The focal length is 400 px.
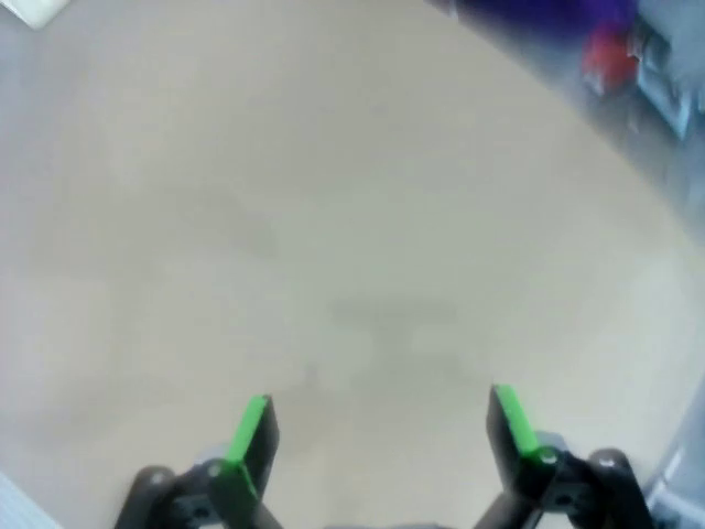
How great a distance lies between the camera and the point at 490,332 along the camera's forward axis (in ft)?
0.73

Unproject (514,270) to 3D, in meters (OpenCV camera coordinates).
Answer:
(0.100, -0.004, 0.223)

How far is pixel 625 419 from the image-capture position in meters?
0.23

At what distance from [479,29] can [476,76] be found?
3.9 cm

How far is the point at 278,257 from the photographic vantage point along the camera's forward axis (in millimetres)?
214

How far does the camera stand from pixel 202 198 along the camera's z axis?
211mm

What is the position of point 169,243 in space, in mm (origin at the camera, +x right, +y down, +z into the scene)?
(-99, -19, 211)

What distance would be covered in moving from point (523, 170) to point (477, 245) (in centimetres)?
5.6

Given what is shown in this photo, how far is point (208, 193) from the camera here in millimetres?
211

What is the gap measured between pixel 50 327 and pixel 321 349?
0.571 ft

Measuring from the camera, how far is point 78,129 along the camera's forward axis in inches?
8.08

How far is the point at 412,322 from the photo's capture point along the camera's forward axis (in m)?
0.22

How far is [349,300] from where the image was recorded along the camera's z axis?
217 millimetres

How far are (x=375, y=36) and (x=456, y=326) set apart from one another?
0.18 m

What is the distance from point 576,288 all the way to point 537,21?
0.19m

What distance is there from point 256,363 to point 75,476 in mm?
163

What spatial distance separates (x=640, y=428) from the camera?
232 mm

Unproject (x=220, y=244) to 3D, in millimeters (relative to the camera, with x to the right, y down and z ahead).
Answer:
(-68, -18, 212)
